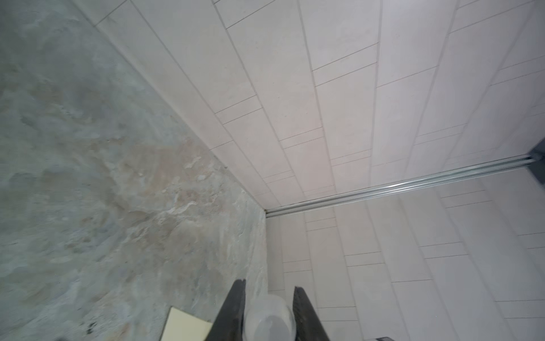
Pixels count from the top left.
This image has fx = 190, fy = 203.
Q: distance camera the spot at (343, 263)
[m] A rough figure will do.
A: 0.74 m
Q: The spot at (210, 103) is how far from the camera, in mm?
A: 474 mm
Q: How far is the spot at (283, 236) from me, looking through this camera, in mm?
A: 884 mm
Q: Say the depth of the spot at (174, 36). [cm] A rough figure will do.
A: 36 cm
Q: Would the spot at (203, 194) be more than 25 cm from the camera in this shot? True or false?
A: true
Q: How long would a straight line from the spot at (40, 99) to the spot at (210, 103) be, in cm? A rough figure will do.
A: 29 cm
